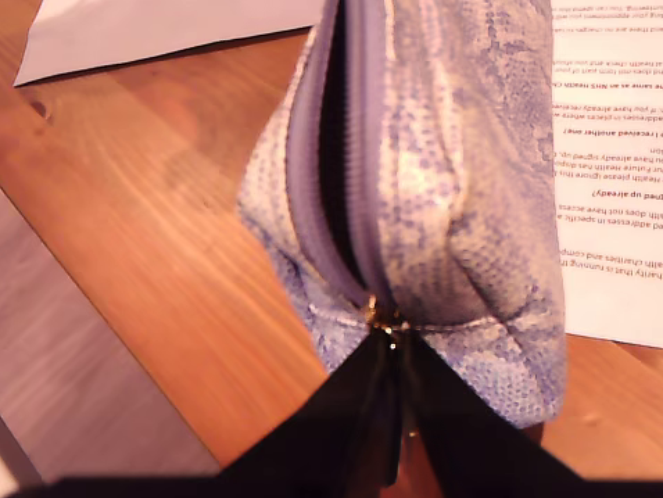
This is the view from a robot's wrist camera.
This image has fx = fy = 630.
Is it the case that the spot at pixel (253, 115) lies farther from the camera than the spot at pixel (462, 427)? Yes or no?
yes
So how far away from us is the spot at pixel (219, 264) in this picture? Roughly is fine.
30 centimeters
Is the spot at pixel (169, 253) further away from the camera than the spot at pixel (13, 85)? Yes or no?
no
